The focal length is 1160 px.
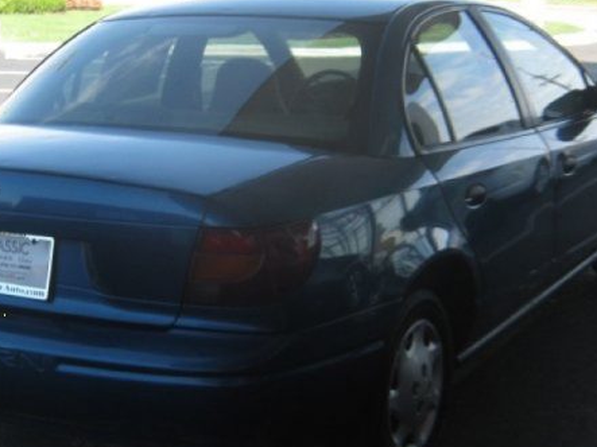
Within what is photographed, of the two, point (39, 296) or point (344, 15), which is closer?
point (39, 296)

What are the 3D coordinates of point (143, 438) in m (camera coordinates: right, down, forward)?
(-0.41, 0.58, 3.09)

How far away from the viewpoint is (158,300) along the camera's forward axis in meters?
3.11

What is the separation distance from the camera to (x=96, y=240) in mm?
3134

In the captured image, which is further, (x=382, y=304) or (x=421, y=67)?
(x=421, y=67)

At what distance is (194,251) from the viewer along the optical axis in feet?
10.0

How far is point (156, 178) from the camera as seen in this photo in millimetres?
3195

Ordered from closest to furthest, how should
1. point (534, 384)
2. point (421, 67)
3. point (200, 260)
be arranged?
point (200, 260)
point (421, 67)
point (534, 384)

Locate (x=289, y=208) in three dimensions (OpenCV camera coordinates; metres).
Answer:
(-0.03, -0.04, 3.17)

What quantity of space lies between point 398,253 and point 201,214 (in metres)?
0.71

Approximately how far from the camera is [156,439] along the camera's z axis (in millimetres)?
3088

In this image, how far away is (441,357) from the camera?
389 cm

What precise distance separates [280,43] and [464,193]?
814mm

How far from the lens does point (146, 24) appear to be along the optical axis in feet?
14.4

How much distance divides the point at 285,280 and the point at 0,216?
0.83m

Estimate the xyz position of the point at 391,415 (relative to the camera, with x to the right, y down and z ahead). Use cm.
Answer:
(29, 61, 368)

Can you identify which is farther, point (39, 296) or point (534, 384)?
point (534, 384)

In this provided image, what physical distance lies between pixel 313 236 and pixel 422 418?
0.97 meters

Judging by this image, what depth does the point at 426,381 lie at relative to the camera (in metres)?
3.82

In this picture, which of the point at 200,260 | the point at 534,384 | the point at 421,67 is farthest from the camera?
the point at 534,384

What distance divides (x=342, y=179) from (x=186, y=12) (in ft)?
4.27

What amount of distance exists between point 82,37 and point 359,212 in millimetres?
1639

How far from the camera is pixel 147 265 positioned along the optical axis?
10.2 feet
